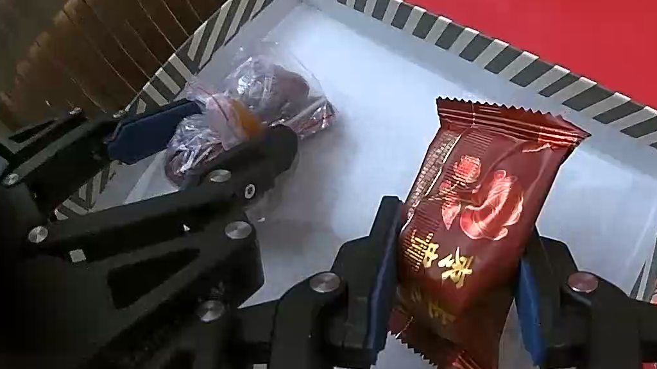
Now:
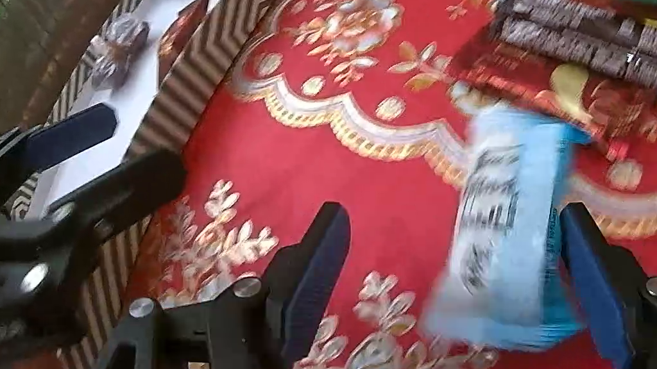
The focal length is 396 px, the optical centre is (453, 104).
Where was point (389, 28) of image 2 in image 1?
out of view
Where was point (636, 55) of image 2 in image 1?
out of view
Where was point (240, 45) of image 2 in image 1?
hidden
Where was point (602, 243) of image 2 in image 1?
on the gripper
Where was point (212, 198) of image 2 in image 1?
out of view
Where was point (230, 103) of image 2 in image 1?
out of view
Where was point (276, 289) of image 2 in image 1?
on the gripper
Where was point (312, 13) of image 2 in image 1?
out of view
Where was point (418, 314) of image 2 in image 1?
out of view
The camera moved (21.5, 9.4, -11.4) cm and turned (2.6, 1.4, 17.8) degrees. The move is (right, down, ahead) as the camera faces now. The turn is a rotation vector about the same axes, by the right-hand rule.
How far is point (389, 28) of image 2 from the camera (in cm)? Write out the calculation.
Same point in image 1: out of view, so can't triangulate
Depth ≈ 20.6 cm
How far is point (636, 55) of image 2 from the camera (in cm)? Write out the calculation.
Same point in image 1: out of view, so can't triangulate
Depth ≈ 13.9 cm
